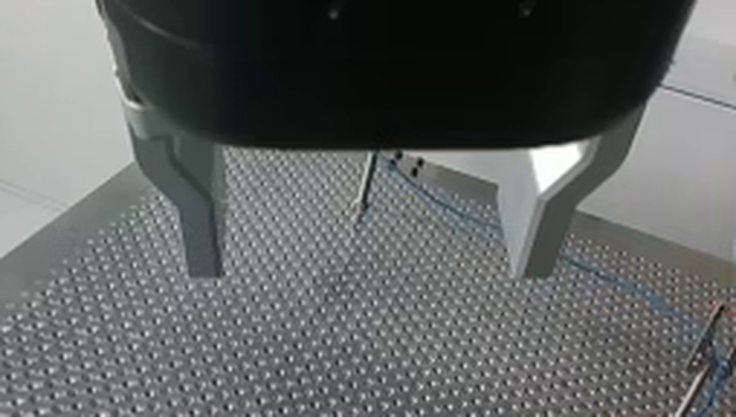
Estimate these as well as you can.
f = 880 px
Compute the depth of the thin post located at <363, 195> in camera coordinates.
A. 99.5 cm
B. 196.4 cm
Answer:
A
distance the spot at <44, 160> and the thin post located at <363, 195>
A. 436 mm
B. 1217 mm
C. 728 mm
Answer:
B
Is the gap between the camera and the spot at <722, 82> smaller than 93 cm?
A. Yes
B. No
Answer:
B
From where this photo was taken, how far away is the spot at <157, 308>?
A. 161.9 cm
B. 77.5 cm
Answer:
B
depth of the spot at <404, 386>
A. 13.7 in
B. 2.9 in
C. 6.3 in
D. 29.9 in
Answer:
D
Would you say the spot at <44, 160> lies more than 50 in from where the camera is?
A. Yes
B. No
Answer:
A
